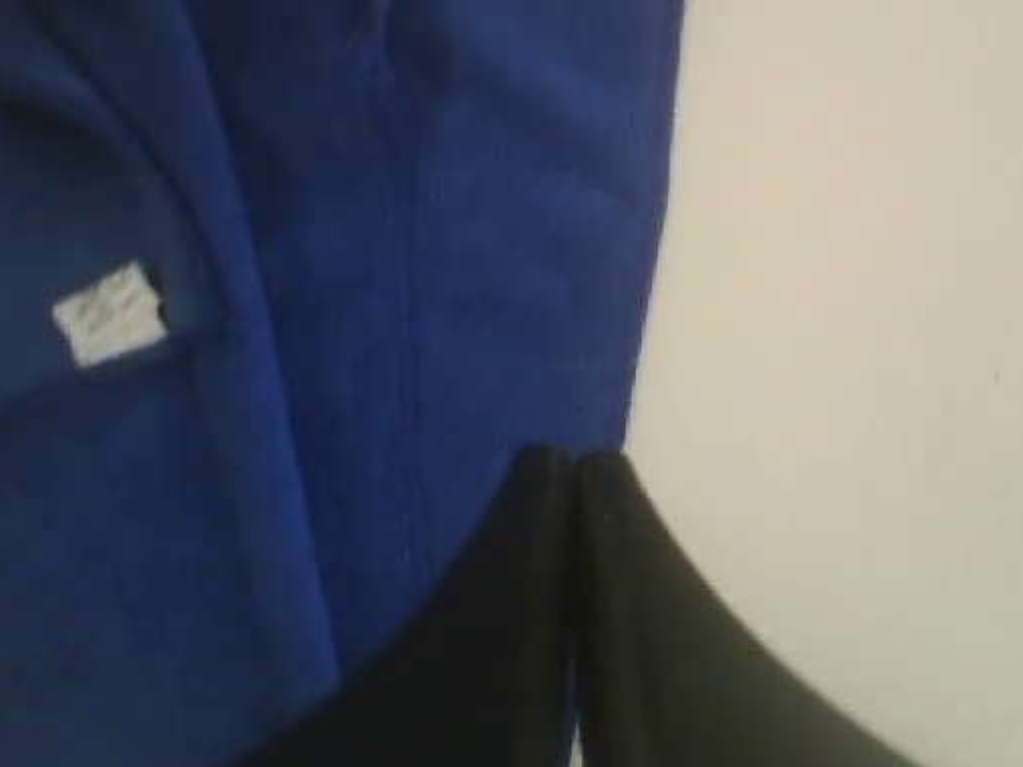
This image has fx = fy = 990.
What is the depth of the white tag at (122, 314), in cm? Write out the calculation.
Actual span ≈ 2.7 cm
Opposite edges: (69, 342), (158, 296)
Span in the image = √((158 − 69)² + (342 − 296)²) = 100 px
Distance from the camera = focal length × actual span ÷ span in the image = 990 × 2.7 ÷ 100 = 26.7 cm
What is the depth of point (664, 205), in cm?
25.0
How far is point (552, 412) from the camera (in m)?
0.25
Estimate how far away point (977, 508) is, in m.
0.24
